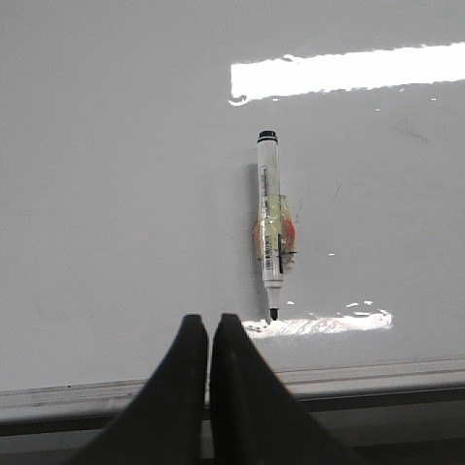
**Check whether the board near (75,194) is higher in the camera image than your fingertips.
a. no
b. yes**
b. yes

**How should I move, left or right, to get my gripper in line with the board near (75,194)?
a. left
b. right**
a. left

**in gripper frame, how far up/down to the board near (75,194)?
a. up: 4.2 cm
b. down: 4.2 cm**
b. down: 4.2 cm

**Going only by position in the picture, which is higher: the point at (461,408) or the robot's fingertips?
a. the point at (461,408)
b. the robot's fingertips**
b. the robot's fingertips

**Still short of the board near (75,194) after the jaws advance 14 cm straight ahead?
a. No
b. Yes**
b. Yes

